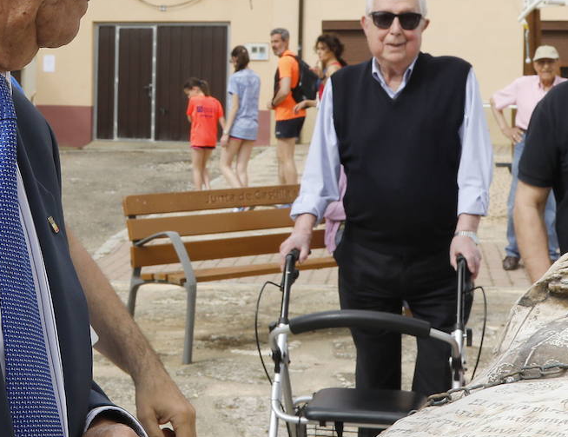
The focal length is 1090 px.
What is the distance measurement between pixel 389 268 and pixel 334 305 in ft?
12.7

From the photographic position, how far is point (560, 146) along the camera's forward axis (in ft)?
12.4

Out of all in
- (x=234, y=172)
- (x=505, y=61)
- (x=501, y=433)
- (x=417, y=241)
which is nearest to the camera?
(x=501, y=433)

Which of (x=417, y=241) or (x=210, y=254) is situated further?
(x=210, y=254)

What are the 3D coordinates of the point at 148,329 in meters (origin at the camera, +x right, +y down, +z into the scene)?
(-0.92, 0.76, 7.46)

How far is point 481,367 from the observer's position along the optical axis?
6.14 m

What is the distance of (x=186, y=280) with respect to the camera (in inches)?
265

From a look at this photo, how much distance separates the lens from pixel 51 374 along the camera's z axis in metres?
1.42

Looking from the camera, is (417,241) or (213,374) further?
(213,374)

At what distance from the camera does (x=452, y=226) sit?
439 centimetres

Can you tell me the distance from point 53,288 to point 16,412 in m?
0.22

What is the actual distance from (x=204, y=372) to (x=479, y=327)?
6.83ft

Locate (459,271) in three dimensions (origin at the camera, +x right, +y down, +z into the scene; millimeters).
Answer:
(645, 193, 4055)

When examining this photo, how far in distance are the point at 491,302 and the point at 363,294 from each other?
404cm

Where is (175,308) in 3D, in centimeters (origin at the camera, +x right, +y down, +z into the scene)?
(-82, 68, 820)

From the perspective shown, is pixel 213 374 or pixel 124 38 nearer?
pixel 213 374

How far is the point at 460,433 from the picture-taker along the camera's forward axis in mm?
1732

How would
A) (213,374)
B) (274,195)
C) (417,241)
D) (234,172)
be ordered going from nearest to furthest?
(417,241)
(213,374)
(274,195)
(234,172)

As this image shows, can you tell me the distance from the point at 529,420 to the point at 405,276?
2.66 m

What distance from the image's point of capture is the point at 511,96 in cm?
1028

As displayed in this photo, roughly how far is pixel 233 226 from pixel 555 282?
5135 mm

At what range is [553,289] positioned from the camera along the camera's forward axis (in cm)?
234

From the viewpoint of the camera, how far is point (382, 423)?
349 cm
